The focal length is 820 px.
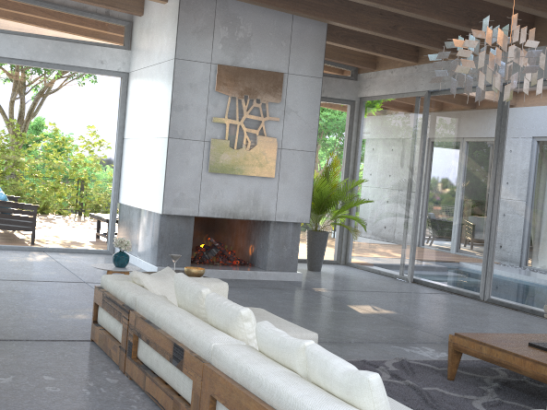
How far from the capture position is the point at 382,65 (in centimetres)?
1278

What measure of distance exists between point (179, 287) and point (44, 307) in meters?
2.70

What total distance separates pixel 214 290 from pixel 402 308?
3657mm

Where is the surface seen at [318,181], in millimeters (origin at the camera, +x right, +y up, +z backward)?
(720, 372, -13303)

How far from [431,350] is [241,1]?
482cm

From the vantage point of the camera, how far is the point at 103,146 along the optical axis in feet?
38.6

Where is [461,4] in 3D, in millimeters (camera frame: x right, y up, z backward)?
(2112, 2270, -9449)

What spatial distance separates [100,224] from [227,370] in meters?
8.37

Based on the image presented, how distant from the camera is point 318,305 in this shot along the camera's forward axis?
8929mm

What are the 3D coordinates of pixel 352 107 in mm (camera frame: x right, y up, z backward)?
(1277, 1587, -13432)

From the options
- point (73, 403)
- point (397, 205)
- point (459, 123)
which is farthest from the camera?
point (397, 205)

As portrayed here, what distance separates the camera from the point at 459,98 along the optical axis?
11.3 meters

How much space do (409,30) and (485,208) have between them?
2466 millimetres

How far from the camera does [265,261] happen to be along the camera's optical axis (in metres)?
10.8

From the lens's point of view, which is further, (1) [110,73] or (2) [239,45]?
(1) [110,73]

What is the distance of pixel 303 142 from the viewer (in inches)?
422

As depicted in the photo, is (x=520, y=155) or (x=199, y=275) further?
(x=520, y=155)

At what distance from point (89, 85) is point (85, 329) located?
5931 mm

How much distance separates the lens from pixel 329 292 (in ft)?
32.9

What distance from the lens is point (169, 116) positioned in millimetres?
9946

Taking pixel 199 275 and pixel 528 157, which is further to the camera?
pixel 528 157

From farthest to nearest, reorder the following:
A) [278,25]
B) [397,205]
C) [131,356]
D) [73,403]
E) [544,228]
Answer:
[397,205], [278,25], [544,228], [131,356], [73,403]

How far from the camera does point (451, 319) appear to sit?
8873 millimetres
